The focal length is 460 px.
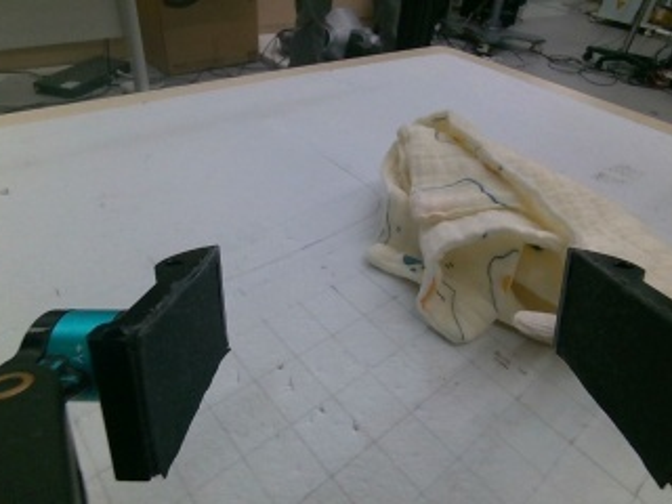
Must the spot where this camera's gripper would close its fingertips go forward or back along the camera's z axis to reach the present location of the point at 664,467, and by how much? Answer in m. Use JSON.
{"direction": "back", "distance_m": 0.045}

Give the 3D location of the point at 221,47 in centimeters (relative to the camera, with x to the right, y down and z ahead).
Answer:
(-57.9, -103.7, 231.6)

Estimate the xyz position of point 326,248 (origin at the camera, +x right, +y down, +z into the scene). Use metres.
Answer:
(-0.005, -0.002, 0.251)

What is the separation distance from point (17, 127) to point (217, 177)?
0.529 feet

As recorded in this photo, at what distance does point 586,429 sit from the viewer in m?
0.176

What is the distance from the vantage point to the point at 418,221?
0.218 m

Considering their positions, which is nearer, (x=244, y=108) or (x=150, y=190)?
(x=150, y=190)

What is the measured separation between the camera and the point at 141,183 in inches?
11.28

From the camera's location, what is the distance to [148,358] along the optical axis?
0.220 feet

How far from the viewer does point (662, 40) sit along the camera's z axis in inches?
129.83

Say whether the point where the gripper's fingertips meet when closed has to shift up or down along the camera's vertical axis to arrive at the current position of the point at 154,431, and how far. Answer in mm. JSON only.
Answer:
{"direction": "down", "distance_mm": 19}

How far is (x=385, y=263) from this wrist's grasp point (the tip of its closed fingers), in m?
0.128

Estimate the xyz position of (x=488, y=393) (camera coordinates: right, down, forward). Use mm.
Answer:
(63, 58, 185)

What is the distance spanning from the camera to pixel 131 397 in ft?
0.216

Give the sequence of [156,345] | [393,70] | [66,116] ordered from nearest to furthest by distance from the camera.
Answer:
[156,345] → [66,116] → [393,70]

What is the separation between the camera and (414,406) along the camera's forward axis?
7.01 inches

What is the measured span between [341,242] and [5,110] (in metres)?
2.034

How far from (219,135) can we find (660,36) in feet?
13.747

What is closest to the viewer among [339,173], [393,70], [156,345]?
[156,345]

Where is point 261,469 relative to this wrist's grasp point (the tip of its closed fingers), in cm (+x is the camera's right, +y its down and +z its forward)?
(-3.8, 6.6, 4.1)

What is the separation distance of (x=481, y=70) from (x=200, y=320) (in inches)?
21.95

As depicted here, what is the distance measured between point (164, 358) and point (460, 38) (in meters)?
3.678

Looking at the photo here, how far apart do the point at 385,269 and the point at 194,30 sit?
231.8cm

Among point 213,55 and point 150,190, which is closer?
point 150,190

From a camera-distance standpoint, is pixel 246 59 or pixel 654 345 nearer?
pixel 654 345

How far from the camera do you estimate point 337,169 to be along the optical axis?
32.2 cm

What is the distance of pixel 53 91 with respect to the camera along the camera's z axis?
1.901 metres
